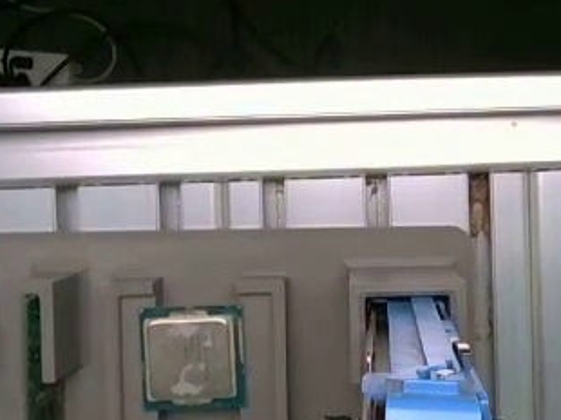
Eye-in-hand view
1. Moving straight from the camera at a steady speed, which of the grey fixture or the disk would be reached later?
The grey fixture
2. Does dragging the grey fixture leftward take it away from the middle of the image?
Yes
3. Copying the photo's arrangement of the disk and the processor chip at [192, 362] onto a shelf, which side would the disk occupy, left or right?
Right
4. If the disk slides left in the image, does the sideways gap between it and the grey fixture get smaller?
Yes
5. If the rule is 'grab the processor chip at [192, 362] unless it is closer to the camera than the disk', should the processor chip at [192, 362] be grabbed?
Yes
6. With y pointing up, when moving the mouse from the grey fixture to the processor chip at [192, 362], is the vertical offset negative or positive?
Negative
